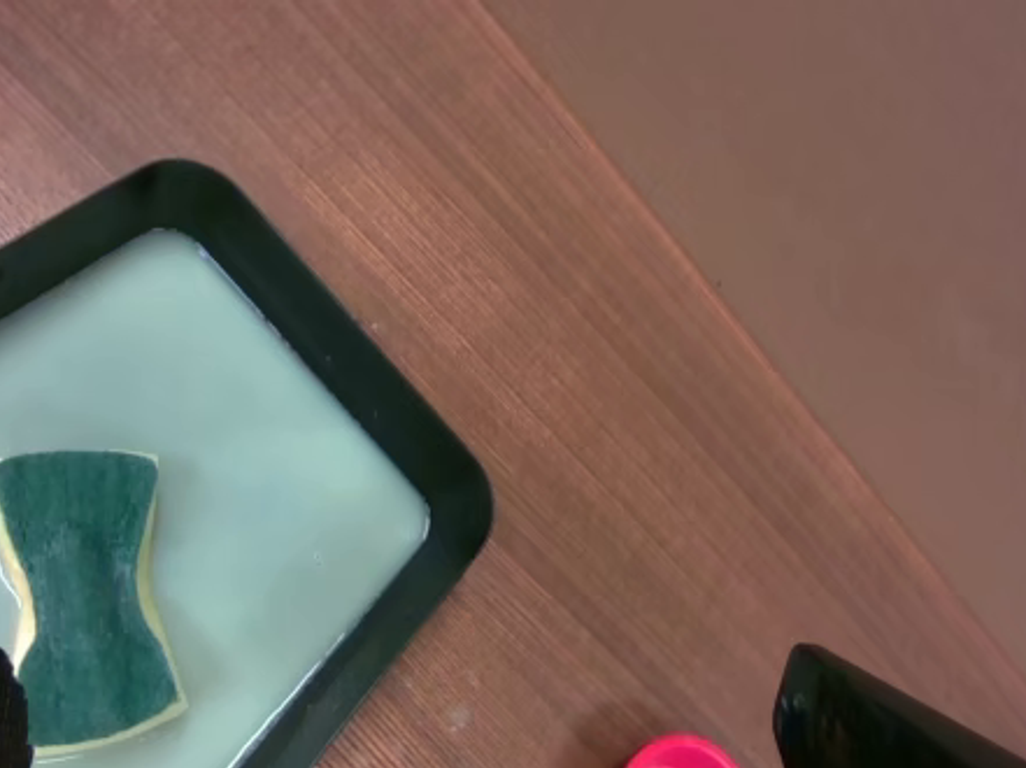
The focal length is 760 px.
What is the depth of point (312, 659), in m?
0.283
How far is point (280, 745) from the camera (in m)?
0.259
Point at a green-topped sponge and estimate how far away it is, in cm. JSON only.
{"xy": [70, 501], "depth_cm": 23.3}
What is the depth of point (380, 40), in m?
0.405
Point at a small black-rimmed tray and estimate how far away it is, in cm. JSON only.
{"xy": [191, 357], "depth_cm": 29.7}
